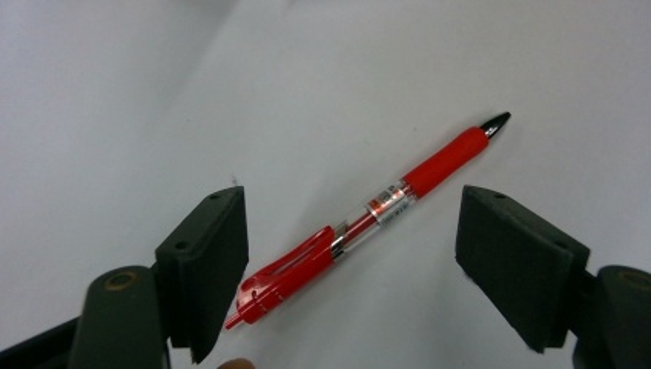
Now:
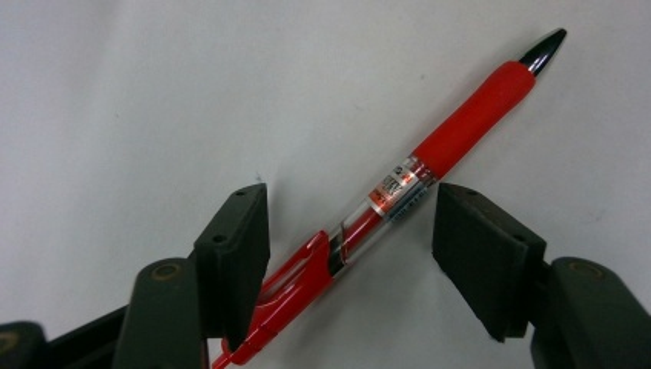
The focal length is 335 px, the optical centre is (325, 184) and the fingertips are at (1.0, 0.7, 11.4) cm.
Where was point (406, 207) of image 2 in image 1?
[394, 214]
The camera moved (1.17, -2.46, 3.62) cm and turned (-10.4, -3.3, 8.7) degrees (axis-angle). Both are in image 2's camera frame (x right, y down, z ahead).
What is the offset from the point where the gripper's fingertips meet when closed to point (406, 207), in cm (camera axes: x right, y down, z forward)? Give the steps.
Same point in image 1: (394, 214)
Lens distortion: small
Without the rotation = (394, 214) rotated by (10.4, 3.3, -8.7) degrees = (414, 141)
Parallax in y = 141 - 207 = -66 px
Pixels from centre = 141 - 184 = -43 px
Depth = (focal length × move down - pixels from centre × move ahead) / parallax = (335 × (-2.46) - (-43) × 3.62) / (-66) = (-824.1 - (-155.66)) / (-66) = -668.44 / (-66) = 10.1 cm
Right of the camera = (x - centre x) × depth / focal length = (406 - 325) × 10.1 / 335 = 2.4 cm
Down from the camera = (y - centre y) × depth / focal length = (207 - 184) × 10.1 / 335 = 0.7 cm
From the fingertips = (right, down, depth) - fingertips = (2.4, 0.7, 10.1) - (1.0, 0.7, 11.4) = (1.4, 0.0, -1.3) cm
Between the fingers? yes
